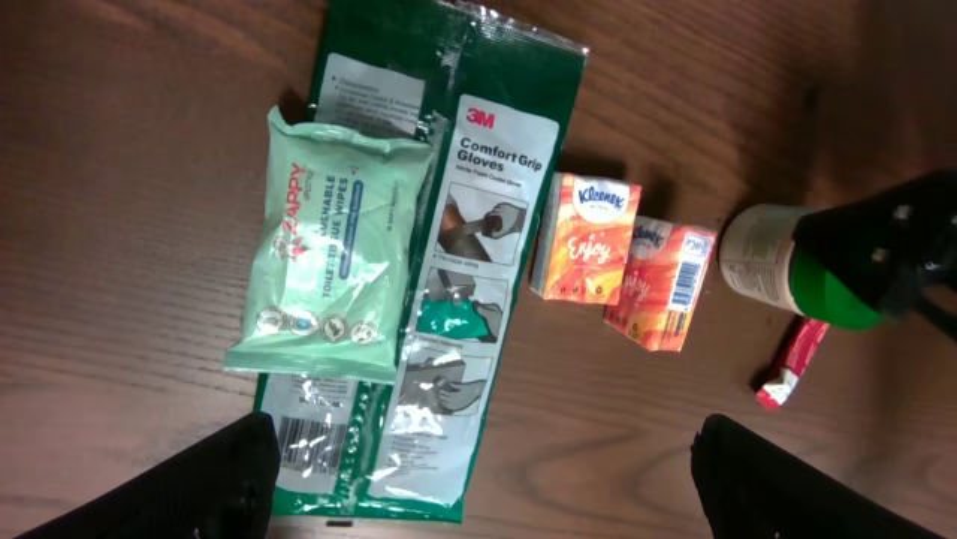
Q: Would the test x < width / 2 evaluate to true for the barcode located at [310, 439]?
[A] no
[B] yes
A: B
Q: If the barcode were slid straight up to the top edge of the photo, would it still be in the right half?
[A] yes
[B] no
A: B
